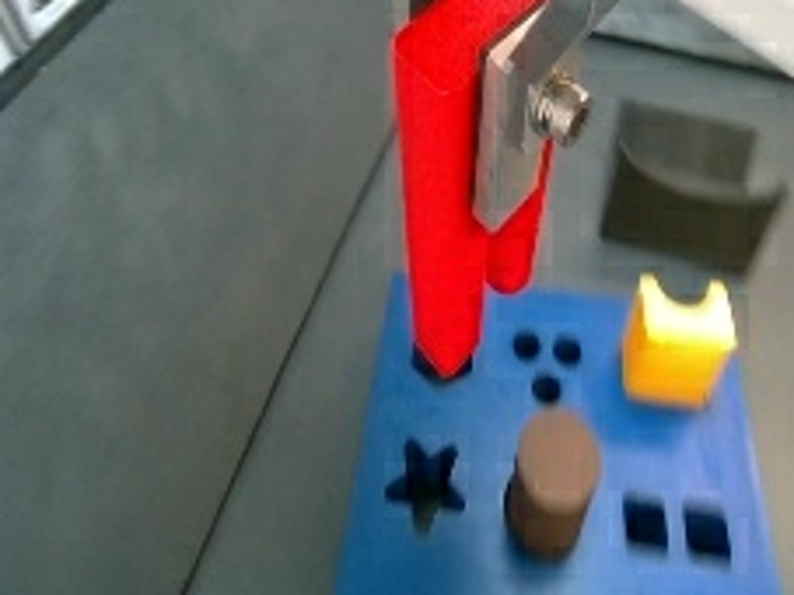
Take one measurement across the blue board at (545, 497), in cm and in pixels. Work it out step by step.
Actual size ≈ 22.7 cm
Endpoints: (355, 497), (760, 497)
Apparent size = 760 - 355 = 405 px
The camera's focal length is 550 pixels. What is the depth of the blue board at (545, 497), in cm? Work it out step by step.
Depth = focal length × actual size / apparent size = 550 × 22.7 / 405 = 30.8 cm
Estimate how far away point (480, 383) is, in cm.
34.4
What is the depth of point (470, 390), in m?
0.34
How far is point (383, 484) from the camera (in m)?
0.31
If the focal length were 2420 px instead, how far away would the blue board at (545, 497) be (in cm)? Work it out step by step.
Depth = focal length × actual size / apparent size = 2420 × 22.7 / 405 = 135.6 cm
